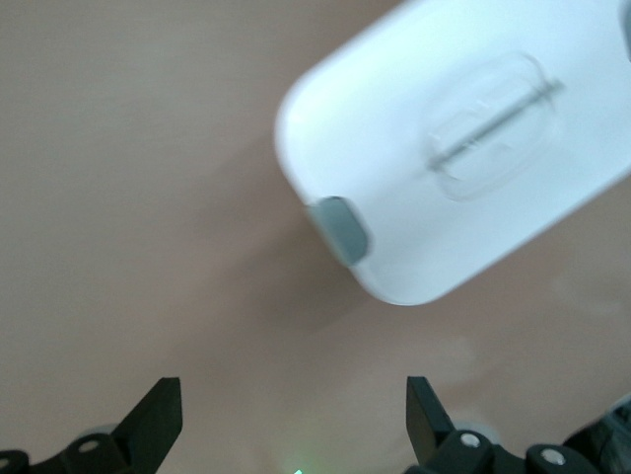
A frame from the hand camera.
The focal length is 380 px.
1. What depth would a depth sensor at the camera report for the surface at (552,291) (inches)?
23.5
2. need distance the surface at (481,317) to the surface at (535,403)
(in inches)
9.2
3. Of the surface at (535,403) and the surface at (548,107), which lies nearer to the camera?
surface at (548,107)
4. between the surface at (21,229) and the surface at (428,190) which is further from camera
surface at (21,229)
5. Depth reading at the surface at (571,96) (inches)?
13.4
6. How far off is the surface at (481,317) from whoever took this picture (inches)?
23.1
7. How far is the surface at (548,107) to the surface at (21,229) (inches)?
21.3
